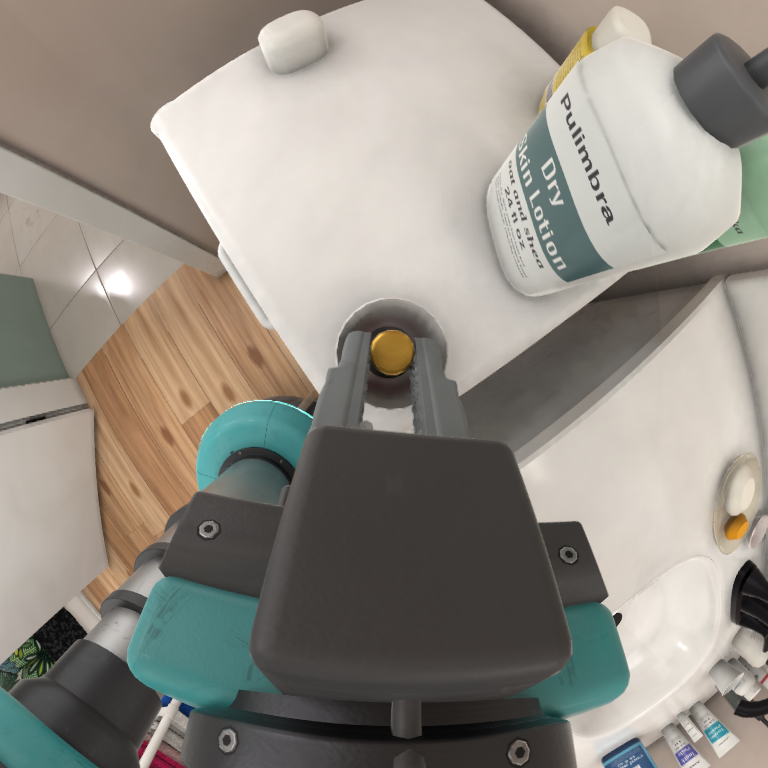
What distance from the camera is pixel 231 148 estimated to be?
8.31 inches

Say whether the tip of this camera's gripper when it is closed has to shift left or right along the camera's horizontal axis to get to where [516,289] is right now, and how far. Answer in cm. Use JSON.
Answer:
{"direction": "right", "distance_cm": 8.4}

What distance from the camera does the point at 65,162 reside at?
0.293m

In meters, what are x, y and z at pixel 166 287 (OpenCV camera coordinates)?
(-0.744, -0.330, 1.029)

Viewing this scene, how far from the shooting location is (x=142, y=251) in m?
1.012

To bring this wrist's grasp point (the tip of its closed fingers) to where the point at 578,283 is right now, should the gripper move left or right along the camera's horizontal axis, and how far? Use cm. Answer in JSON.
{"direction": "right", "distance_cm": 9.9}

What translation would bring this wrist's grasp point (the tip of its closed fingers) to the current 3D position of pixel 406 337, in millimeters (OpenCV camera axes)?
(6, -4, -16)

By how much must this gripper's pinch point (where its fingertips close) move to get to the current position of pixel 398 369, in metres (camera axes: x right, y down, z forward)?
(0.003, 0.010, -0.015)

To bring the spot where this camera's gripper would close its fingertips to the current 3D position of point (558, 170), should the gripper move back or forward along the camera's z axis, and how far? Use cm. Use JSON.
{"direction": "back", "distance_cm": 4.9}

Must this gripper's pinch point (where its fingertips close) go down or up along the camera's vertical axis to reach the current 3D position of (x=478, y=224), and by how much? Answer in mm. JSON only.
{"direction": "up", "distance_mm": 94}

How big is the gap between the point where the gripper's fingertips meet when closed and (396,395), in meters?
0.029

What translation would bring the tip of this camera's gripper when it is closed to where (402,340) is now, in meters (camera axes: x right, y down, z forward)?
(0.004, -0.003, -0.016)

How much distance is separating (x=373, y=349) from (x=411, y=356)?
17mm

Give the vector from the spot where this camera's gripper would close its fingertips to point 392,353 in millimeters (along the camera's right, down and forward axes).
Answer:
(0, 3, -15)

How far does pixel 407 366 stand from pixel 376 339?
0.018m

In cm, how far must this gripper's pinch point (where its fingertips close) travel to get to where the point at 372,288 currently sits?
7.4

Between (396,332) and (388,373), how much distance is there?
0.059ft

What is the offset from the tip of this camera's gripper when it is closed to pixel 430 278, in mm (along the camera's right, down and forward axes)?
(27, -53, 57)

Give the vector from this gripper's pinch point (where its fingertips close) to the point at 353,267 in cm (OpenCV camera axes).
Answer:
(-2.3, -6.0, 5.5)

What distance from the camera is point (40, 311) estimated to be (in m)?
0.998
